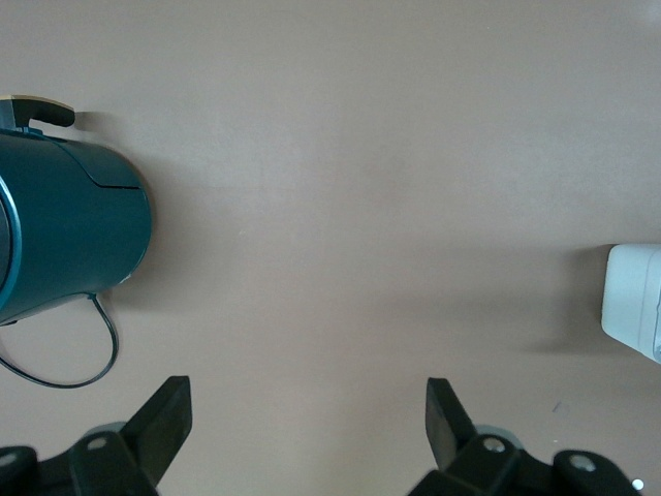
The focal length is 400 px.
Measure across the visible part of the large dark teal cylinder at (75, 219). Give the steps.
True span ≈ 20.7 cm
Edges: (75, 142), (75, 297)
Span in pixels = 297 - 142 = 155 px
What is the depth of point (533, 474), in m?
0.101
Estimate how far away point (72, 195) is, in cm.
45.2
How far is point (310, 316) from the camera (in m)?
0.630
